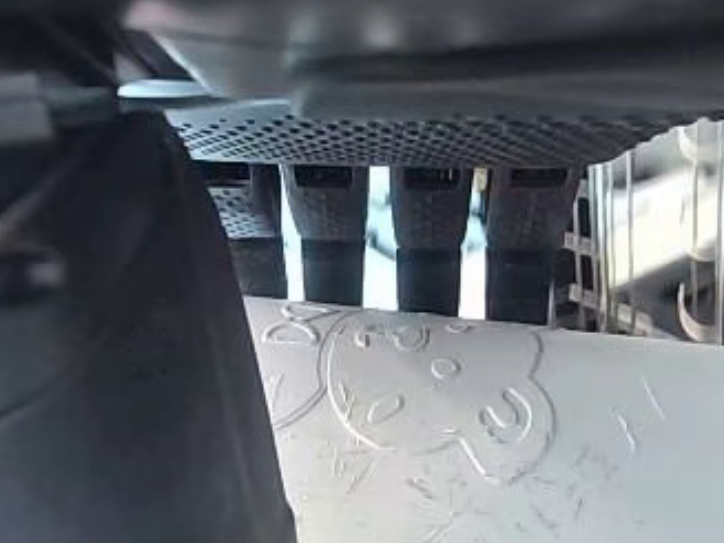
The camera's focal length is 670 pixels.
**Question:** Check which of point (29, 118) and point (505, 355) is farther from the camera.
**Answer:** Point (505, 355), by depth.

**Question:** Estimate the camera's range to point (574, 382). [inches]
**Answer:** It's roughly 3.9 in from the lens.

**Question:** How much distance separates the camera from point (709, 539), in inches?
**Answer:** Maybe 3.4 in.

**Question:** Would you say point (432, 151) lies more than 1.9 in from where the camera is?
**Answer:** yes

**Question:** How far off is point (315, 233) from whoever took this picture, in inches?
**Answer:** 5.6 in from the camera.

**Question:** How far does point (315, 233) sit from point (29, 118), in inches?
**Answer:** Close to 3.6 in.

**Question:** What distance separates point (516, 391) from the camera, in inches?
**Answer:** Close to 3.9 in.

